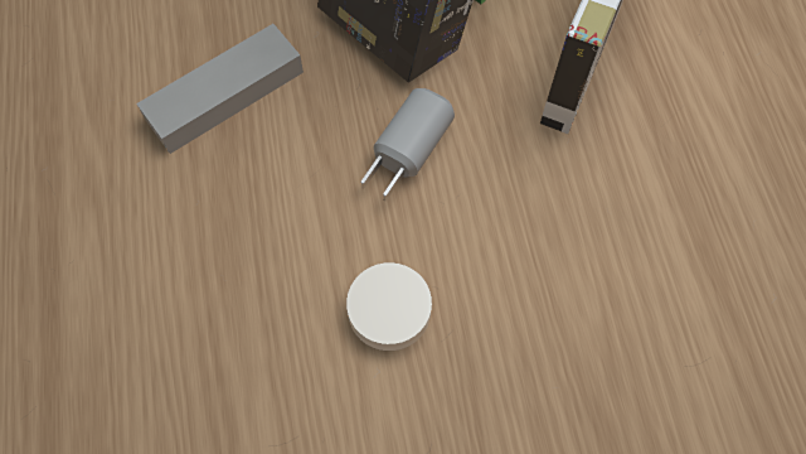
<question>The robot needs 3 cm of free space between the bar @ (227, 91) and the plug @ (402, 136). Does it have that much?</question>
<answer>Yes.</answer>
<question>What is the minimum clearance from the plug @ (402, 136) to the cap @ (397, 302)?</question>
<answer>~3 cm.</answer>
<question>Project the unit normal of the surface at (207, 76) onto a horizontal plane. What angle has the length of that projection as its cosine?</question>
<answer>~90°.</answer>
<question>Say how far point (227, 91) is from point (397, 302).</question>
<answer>~14 cm.</answer>
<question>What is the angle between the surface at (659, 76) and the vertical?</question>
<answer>~90°.</answer>
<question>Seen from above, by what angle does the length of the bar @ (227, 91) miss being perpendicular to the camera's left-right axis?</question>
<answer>~53°.</answer>
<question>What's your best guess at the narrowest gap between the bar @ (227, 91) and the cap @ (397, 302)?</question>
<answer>~11 cm.</answer>
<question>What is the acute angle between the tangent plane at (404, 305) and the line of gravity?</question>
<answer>~90°.</answer>
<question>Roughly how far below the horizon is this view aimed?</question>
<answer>~66°.</answer>
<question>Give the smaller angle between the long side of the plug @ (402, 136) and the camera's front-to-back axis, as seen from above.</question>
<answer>~31°.</answer>
